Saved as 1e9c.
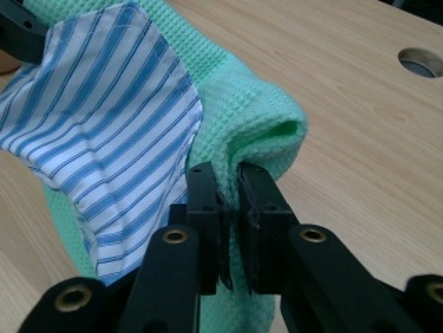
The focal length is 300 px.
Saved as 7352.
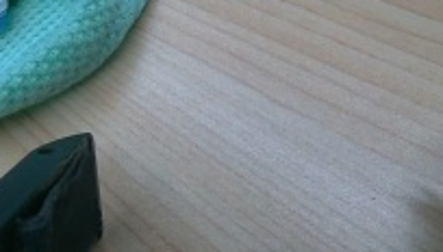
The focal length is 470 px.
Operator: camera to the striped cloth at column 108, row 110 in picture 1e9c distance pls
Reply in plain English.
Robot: 0.127 m.
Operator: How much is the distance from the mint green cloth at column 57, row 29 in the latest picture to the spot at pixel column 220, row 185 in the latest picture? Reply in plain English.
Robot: Close to 0.053 m.
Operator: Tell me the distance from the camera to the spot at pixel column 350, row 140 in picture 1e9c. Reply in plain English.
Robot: It's roughly 0.267 m from the lens.
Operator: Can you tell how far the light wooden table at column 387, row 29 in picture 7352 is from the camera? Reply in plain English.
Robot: Depth: 0.127 m.
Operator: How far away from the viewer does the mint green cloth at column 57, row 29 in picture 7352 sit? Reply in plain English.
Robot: 0.113 m or so.
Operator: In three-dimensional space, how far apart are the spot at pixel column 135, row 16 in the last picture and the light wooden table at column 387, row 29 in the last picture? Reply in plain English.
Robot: 0.068 m
